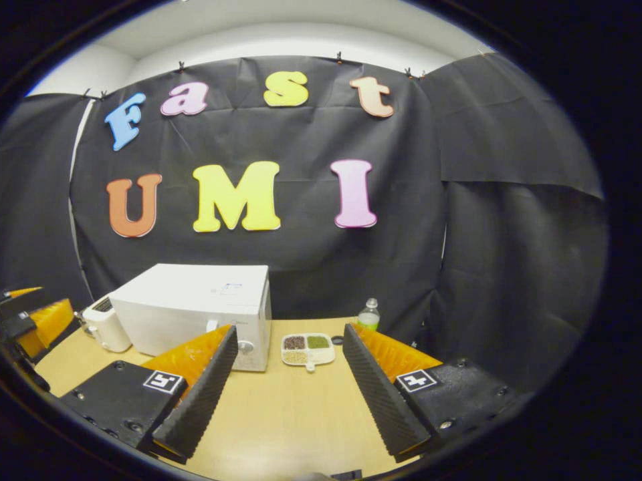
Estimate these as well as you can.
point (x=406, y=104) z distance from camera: 746 mm
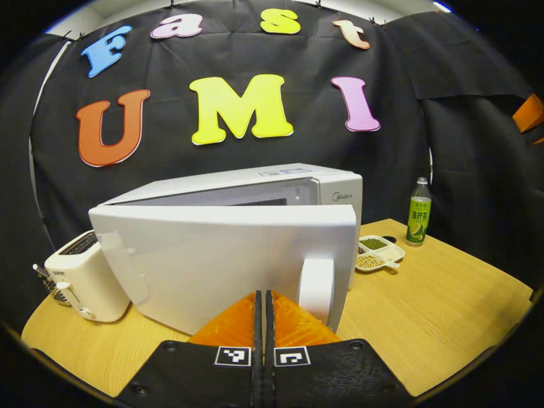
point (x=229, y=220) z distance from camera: 138 mm
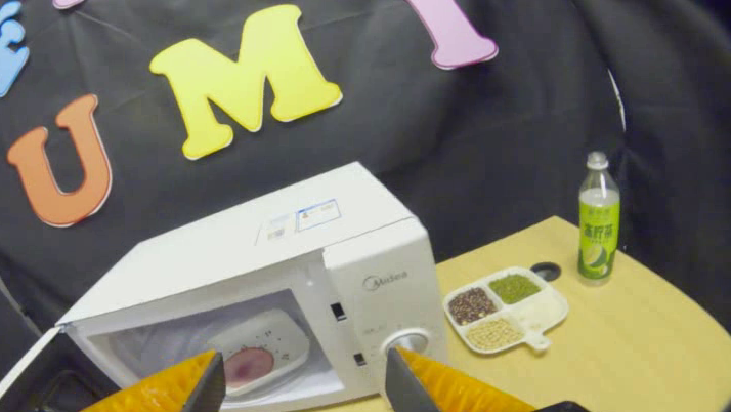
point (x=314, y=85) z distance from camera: 616 mm
